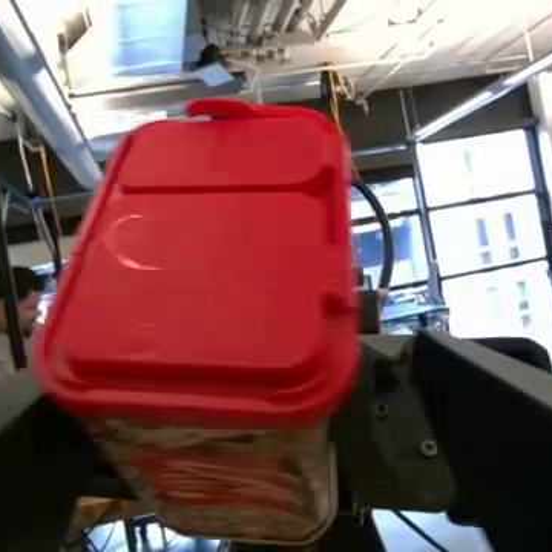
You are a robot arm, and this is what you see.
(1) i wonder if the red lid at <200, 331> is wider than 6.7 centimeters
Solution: no
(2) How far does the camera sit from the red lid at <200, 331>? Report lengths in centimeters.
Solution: Roughly 7.2 centimeters from the viewpoint.
